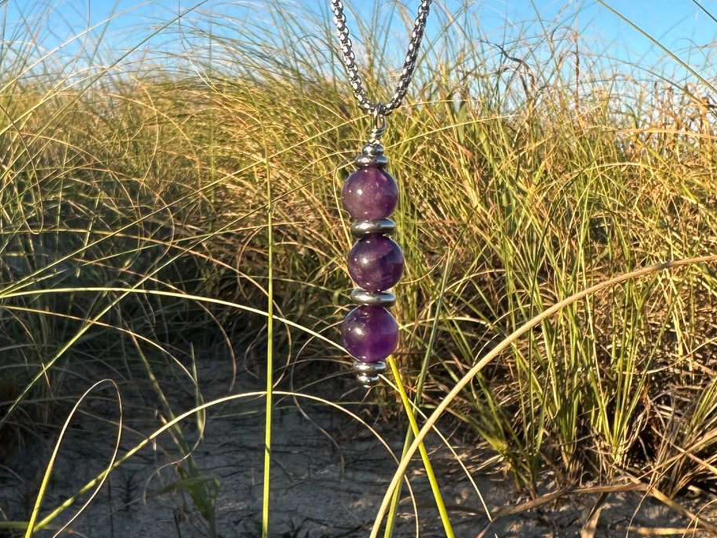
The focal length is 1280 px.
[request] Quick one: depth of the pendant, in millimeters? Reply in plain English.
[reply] Looks like 217 mm.
